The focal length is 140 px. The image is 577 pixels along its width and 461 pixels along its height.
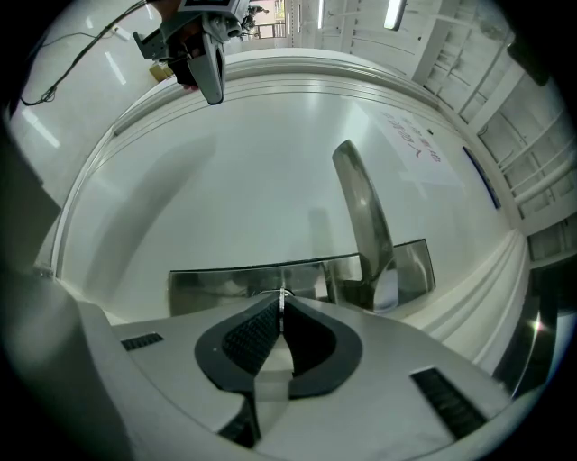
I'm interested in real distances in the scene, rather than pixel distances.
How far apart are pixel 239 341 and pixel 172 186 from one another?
238 millimetres

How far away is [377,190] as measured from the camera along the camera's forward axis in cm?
16.9

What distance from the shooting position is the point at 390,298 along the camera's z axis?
0.07 metres

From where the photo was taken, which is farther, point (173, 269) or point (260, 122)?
point (260, 122)

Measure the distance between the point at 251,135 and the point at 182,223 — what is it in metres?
0.18

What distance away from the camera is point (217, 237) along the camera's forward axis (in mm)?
148

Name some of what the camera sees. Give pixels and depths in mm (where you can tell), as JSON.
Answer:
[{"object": "door handle", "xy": [364, 216], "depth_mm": 84}, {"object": "lock plate", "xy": [215, 280], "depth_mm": 126}, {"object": "thin key", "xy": [283, 293]}]

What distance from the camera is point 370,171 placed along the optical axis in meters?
0.18

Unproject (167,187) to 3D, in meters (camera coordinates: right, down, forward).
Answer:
(-0.199, -0.067, 0.177)

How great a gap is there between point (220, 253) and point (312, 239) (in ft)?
0.34

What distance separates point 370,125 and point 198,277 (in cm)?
40.7

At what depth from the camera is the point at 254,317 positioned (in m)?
0.07

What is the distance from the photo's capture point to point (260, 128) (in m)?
0.22

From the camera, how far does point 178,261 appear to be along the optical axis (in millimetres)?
137

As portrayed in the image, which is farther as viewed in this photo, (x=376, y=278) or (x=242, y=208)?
(x=242, y=208)

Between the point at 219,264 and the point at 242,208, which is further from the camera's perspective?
the point at 242,208

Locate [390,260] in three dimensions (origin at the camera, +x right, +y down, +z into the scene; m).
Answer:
(0.062, 0.020, 0.069)

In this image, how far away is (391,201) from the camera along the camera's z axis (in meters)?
0.16
